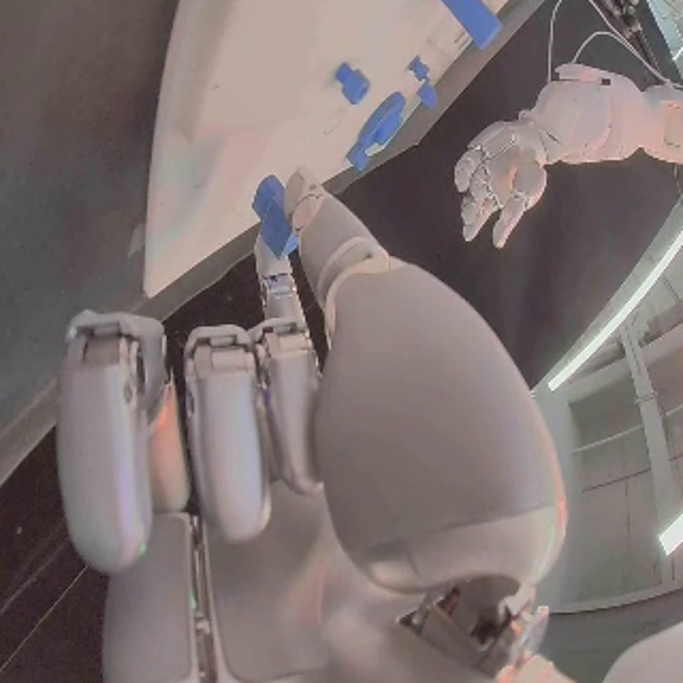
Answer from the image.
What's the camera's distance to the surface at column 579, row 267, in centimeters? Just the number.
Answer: 99.2
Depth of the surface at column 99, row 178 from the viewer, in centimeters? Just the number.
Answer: 7.2
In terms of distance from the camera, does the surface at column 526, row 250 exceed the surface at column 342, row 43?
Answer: yes
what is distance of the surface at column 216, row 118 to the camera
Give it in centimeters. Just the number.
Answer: 7.6
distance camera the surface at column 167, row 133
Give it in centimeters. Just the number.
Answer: 7.8
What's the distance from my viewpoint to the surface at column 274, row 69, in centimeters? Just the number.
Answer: 7.8
